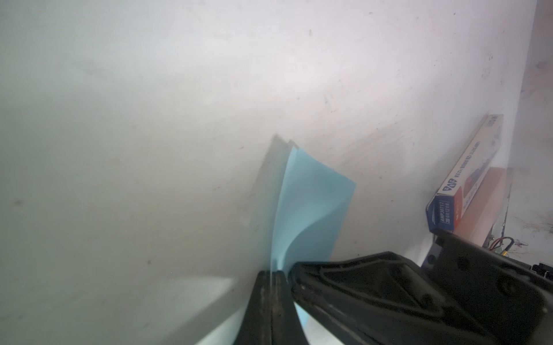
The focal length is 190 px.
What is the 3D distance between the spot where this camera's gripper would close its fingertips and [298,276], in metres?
0.018

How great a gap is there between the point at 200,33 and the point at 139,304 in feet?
0.297

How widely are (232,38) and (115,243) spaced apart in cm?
7.5

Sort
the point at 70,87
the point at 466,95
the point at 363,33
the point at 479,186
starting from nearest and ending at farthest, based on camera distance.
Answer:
the point at 70,87
the point at 363,33
the point at 466,95
the point at 479,186

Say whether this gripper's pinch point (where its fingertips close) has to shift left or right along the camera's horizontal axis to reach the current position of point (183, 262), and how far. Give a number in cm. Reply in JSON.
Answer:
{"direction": "left", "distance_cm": 3.5}

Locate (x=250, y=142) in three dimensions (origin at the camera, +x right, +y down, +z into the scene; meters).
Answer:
(-0.009, -0.011, 0.079)

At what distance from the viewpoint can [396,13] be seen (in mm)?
119

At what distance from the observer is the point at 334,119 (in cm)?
10.3

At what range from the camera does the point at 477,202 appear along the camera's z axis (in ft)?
0.807

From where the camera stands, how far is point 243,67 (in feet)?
0.236

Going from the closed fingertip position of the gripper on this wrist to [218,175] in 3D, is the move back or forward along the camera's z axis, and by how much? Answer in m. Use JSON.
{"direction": "back", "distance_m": 0.020}

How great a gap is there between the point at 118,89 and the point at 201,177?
0.034 m

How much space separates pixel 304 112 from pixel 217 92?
4.1 cm

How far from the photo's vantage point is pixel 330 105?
0.328 feet

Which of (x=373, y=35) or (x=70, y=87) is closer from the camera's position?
(x=70, y=87)

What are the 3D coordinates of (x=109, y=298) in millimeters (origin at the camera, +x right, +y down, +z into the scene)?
(-54, 40, 64)

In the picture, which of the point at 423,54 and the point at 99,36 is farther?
the point at 423,54

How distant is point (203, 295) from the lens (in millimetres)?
83

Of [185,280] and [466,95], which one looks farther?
[466,95]

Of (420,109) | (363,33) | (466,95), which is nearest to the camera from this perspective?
(363,33)

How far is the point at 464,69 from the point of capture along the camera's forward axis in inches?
7.84

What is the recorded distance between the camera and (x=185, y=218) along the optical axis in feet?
0.237

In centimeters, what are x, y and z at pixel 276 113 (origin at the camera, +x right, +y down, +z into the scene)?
(0.1, -2.3, 8.3)

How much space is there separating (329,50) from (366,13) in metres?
0.035

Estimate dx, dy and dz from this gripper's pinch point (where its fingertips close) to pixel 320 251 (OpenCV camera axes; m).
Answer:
(0.029, -0.003, 0.025)

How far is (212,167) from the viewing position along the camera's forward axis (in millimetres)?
73
